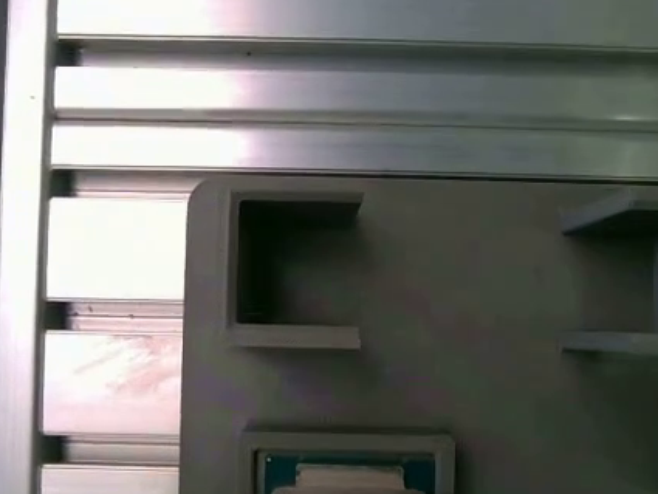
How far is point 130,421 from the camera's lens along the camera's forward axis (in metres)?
0.176

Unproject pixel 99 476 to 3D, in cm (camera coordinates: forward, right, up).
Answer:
(17.4, -6.8, -6.8)

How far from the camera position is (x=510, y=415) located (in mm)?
173

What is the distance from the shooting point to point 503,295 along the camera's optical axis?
17.7 cm

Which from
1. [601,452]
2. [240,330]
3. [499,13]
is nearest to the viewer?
[240,330]

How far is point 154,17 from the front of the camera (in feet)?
0.621

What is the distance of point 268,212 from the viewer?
155mm

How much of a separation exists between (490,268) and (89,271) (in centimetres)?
11.8

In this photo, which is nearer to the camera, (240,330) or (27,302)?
(240,330)

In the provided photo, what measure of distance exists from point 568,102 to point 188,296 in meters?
0.128

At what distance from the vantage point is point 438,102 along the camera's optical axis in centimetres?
19.1

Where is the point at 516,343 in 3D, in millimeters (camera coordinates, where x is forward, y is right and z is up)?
(175, 53, -28)

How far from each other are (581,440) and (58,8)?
201 mm

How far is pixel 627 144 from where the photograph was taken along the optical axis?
0.191 metres

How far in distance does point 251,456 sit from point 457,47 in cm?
13.4

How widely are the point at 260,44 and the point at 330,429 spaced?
0.117 m

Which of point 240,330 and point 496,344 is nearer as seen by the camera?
point 240,330

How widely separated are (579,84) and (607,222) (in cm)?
5.5

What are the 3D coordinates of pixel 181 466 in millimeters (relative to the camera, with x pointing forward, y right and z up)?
(167, -42, -62)

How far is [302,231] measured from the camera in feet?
0.581

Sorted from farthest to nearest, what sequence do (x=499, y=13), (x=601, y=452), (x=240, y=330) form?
1. (x=499, y=13)
2. (x=601, y=452)
3. (x=240, y=330)

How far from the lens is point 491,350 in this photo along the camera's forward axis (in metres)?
0.175

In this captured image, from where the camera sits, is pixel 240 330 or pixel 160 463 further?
pixel 160 463
